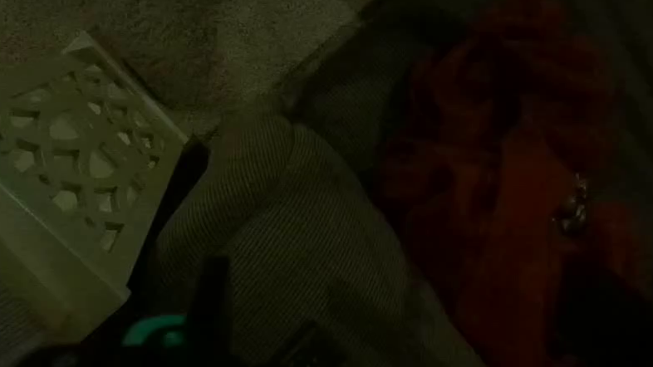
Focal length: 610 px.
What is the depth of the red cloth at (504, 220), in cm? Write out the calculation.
Real size: about 29.3 cm
Endpoints: (424, 273), (608, 152)
Size in pixels = sqrt((608 - 424)^2 + (273 - 152)^2) = 220 px
Depth = focal length * real size / size in pixels = 610 * 29.3 / 220 = 81.2 cm
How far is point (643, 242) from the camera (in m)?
0.899
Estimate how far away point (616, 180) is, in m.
0.875
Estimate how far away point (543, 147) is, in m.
0.763
